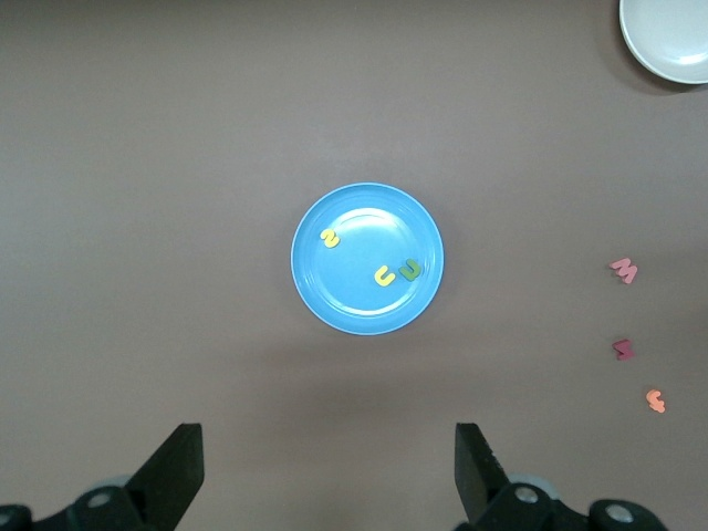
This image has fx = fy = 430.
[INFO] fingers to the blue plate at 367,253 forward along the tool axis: 16.3 in
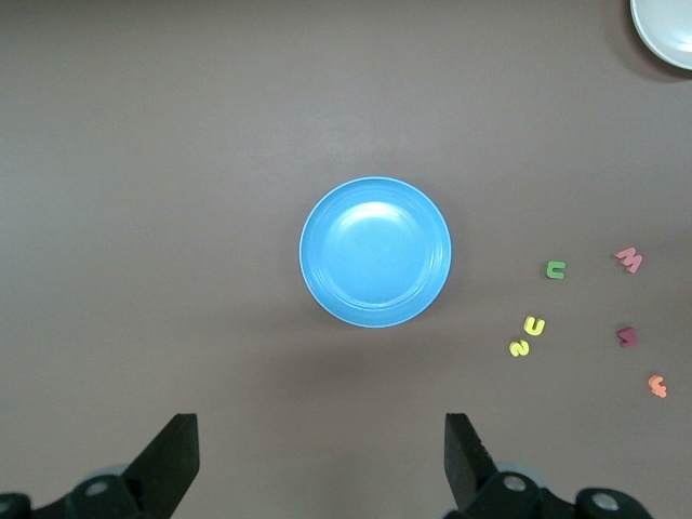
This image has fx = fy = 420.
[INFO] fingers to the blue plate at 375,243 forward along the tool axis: 15.9 in
